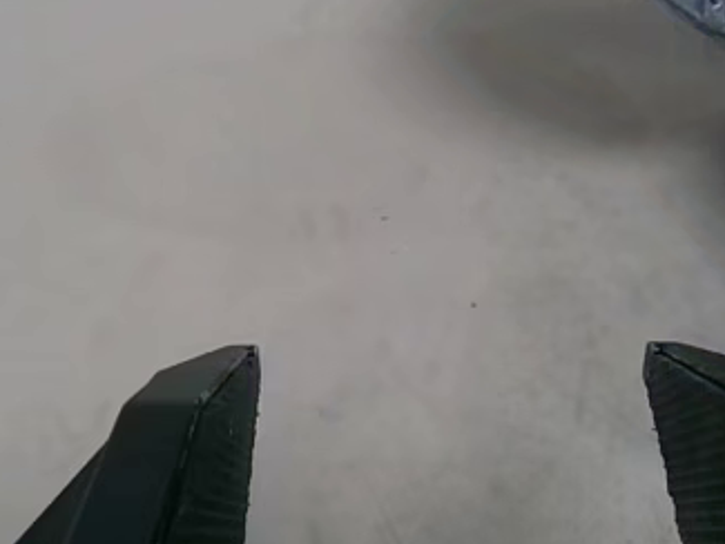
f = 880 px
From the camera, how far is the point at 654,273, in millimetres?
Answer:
179 millimetres
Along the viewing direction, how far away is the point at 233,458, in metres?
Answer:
0.088 metres
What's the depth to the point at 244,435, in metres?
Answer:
0.100 metres
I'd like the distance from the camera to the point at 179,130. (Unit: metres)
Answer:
0.220 metres
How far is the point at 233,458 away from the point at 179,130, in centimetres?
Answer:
14.6 centimetres
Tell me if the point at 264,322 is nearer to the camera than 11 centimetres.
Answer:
no
